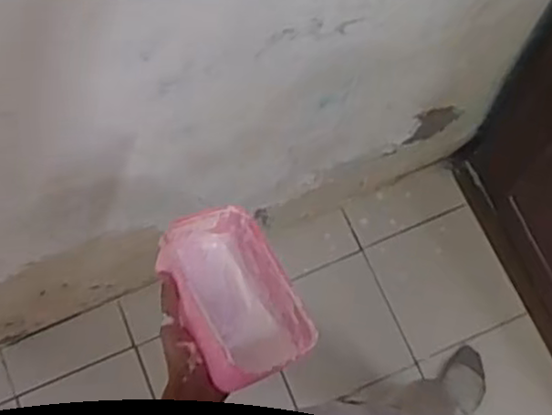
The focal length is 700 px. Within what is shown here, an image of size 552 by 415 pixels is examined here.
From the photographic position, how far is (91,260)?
1389 millimetres

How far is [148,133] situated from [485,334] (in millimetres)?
1053

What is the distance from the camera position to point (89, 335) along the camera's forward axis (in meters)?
1.754

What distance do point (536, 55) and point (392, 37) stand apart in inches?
14.54

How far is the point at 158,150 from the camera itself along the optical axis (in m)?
1.025

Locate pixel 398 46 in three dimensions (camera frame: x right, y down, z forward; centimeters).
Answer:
(18.4, -24.2, 105.1)

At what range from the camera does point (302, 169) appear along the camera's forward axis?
1.399m

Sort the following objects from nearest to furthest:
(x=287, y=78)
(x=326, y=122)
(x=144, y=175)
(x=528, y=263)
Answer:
(x=287, y=78), (x=144, y=175), (x=326, y=122), (x=528, y=263)

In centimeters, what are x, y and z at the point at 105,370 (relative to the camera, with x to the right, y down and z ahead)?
(-42.3, 40.4, 174.7)

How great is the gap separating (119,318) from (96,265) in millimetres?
352

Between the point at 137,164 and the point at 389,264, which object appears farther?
the point at 389,264

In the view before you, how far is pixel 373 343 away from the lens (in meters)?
1.708

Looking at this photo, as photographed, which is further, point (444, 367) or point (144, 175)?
point (444, 367)

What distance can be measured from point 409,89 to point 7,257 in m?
0.753

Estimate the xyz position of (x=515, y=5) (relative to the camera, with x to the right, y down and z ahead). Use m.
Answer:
(0.370, -0.311, 1.080)

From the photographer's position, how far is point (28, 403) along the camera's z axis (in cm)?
177.2

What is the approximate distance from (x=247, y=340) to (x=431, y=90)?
2.255 feet

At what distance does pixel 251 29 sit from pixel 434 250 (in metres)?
1.044

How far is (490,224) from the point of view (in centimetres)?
168.7

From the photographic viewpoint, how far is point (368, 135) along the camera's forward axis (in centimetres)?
137.7

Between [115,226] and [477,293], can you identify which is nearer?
[115,226]

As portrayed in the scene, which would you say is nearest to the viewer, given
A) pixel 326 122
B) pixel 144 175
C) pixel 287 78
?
pixel 287 78

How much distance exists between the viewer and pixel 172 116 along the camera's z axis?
0.949 m
